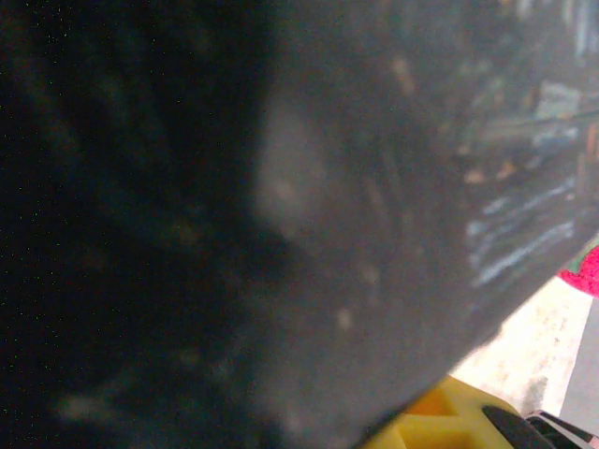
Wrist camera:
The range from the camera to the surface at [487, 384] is 27.7 cm.
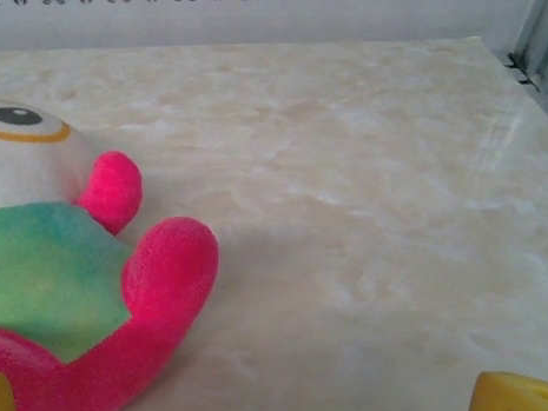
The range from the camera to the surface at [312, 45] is 44.1 cm.
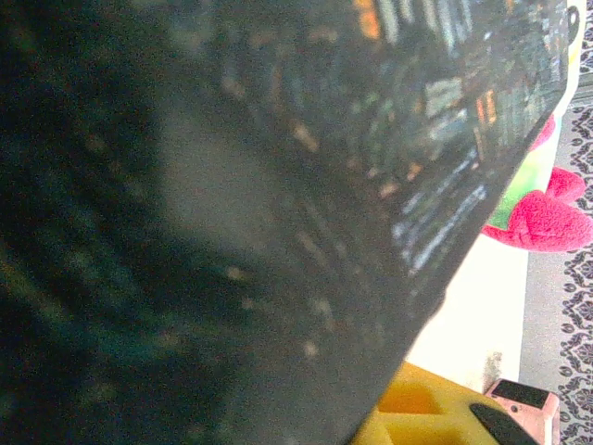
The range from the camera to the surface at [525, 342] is 54.3 cm.
